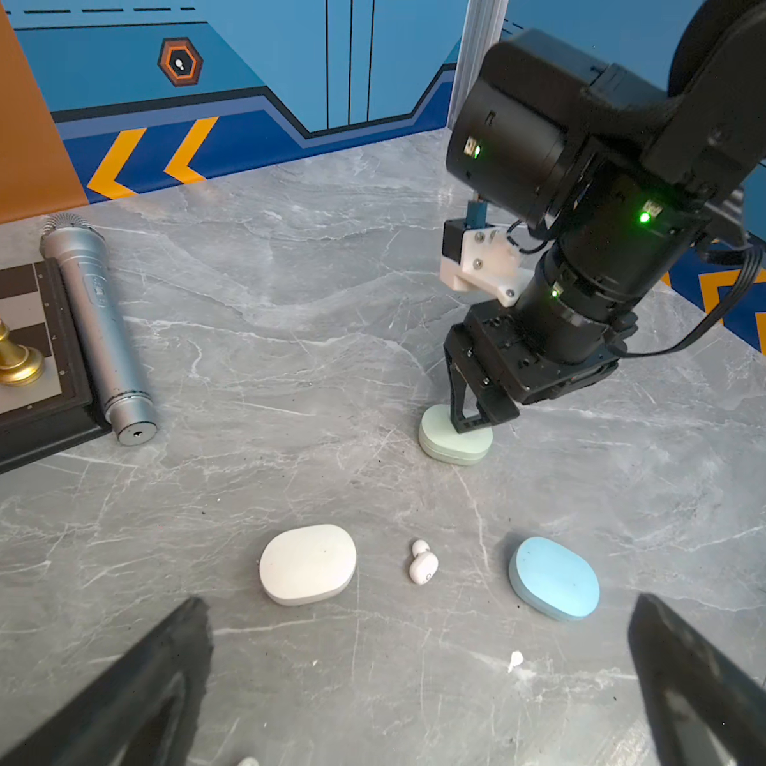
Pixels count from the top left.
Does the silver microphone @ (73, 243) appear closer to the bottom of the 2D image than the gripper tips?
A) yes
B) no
B
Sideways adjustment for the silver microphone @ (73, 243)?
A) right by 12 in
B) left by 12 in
B
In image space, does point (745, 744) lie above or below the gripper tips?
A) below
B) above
A
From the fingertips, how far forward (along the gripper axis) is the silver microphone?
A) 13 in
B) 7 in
A
